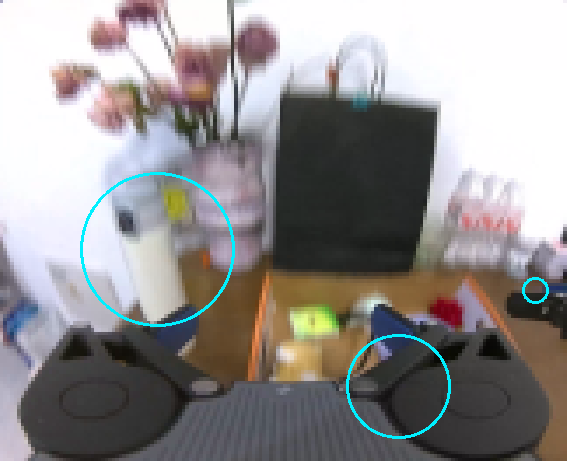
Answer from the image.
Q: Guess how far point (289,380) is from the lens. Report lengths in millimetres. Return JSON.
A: {"result_mm": 244}
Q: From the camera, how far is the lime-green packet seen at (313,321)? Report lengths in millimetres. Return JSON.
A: {"result_mm": 372}
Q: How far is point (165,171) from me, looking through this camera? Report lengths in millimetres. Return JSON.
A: {"result_mm": 492}
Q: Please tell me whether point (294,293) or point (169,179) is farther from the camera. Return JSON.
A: {"result": "point (169,179)"}
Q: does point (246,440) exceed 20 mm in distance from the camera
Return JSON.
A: {"result": true}
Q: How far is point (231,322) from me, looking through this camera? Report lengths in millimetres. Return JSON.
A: {"result_mm": 399}
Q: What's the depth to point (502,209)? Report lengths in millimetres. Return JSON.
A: {"result_mm": 445}
